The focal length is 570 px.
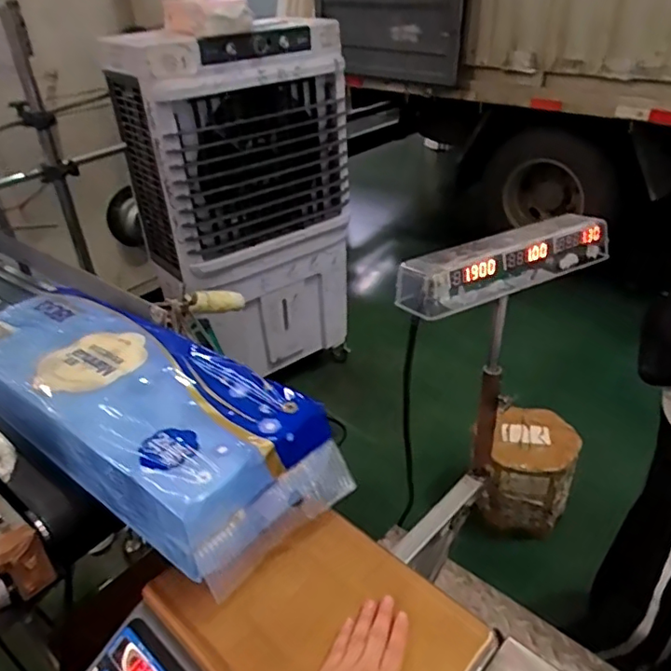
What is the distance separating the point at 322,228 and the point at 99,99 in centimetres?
99.0

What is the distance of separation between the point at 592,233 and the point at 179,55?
1.391 m

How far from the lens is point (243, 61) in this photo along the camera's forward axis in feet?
5.655

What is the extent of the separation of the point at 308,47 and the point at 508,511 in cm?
155.2

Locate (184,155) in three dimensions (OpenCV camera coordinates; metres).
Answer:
(-0.451, -0.538, 1.704)

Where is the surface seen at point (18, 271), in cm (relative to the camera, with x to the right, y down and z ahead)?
(-69.1, -13.9, 124.5)

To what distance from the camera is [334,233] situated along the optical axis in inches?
86.46

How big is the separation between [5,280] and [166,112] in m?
0.665

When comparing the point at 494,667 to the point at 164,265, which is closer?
the point at 494,667

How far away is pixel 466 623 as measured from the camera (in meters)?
0.584

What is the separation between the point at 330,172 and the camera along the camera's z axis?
6.971 feet

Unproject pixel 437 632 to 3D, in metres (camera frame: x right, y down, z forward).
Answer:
(0.102, 0.298, 0.574)

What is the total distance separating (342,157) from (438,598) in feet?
5.903

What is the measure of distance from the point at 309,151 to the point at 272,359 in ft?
2.534

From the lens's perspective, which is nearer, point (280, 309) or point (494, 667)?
point (494, 667)

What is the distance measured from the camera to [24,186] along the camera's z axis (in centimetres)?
126.7

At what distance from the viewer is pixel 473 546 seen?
1776 mm

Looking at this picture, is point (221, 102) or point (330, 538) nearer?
point (330, 538)

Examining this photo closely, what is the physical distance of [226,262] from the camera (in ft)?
6.159

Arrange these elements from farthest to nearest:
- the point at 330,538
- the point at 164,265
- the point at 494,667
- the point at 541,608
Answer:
the point at 164,265 > the point at 541,608 > the point at 330,538 > the point at 494,667

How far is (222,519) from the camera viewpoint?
566mm

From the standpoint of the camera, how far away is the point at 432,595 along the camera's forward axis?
605mm

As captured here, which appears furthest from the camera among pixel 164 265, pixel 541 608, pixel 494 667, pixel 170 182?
pixel 164 265
